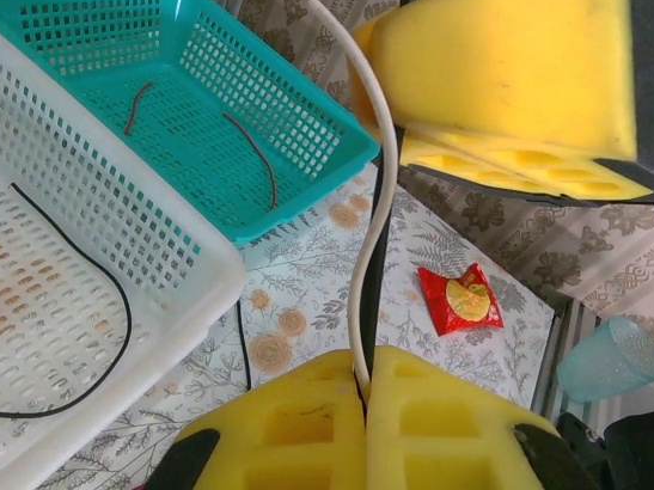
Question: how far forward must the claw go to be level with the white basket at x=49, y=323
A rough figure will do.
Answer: ~0.21 meters

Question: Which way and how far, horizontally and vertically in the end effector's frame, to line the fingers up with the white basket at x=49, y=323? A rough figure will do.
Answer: Left: 0.24 meters / down: 0.16 meters

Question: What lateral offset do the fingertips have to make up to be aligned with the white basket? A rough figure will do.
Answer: Left: 0.24 meters

